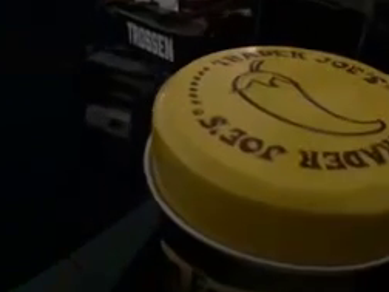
1. Looking at this photo, what's the depth of the yellow lid at [298, 176]? Tell me briefly.
Close to 6.6 centimetres.
2. Is pixel [252, 142] more distant from the camera than 4.9 centimetres?
Yes
3. Please determine whether pixel [187, 274] is closer to the camera than pixel [5, 56].
Yes
4. Depth of pixel [295, 76] from the viewer? Tell me briefly.
8.3 centimetres.
5. I'd like the distance from the camera to pixel [314, 282]. Tell me briefly.
7.0 centimetres, roughly.
